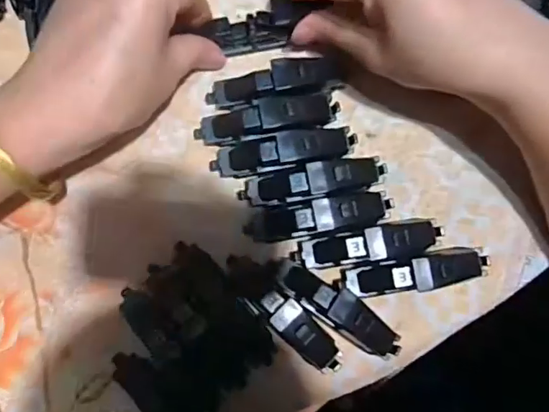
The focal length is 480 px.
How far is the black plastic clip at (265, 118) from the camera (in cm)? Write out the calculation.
Endpoints: (194, 132), (337, 105)
Actual size ≈ 8.4 cm
Size in pixels = sqrt((337 - 194)^2 + (132 - 105)^2) = 146 px
Depth = focal length * actual size / size in pixels = 480 * 8.4 / 146 = 27.6 cm
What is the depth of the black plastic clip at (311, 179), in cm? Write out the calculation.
Endpoints: (238, 194), (385, 167)
Actual size ≈ 8.4 cm
Size in pixels = sqrt((385 - 238)^2 + (194 - 167)^2) = 149 px
Depth = focal length * actual size / size in pixels = 480 * 8.4 / 149 = 27.1 cm
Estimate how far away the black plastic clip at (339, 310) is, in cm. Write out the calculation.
Endpoints: (284, 265), (397, 353)
Actual size ≈ 7.8 cm
Size in pixels = sqrt((397 - 284)^2 + (353 - 265)^2) = 143 px
Depth = focal length * actual size / size in pixels = 480 * 7.8 / 143 = 26.2 cm
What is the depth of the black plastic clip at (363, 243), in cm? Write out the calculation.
Endpoints: (298, 256), (441, 234)
Actual size ≈ 8.1 cm
Size in pixels = sqrt((441 - 298)^2 + (256 - 234)^2) = 145 px
Depth = focal length * actual size / size in pixels = 480 * 8.1 / 145 = 26.8 cm
